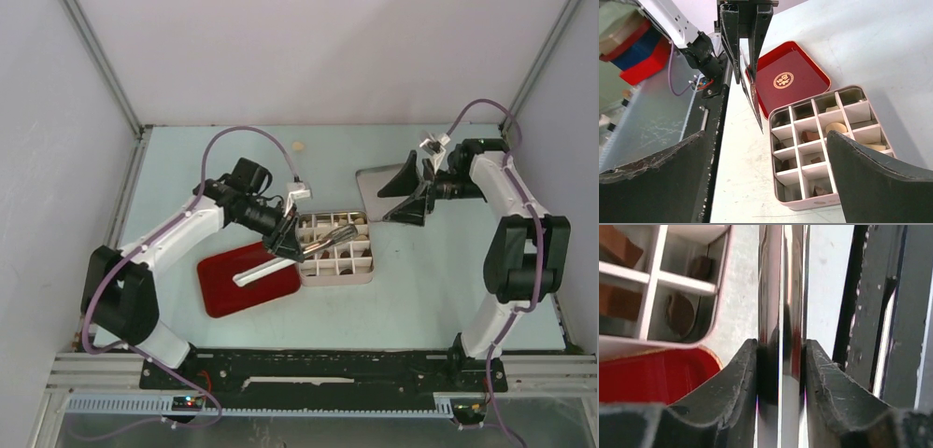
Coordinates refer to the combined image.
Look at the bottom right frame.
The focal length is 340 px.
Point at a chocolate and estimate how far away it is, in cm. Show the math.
Pixel: (613, 242)
Edge pixels: (607, 253), (623, 234)
Size in the image = sqrt((623 - 607)^2 + (253 - 234)^2) = 25 px
Physical size ≈ 1.8 cm
Distance from the camera = focal length * physical size / size in the image = 340 * 1.8 / 25 = 24.5 cm
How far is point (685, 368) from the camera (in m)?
0.28
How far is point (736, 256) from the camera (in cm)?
30.5
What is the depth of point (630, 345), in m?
0.21
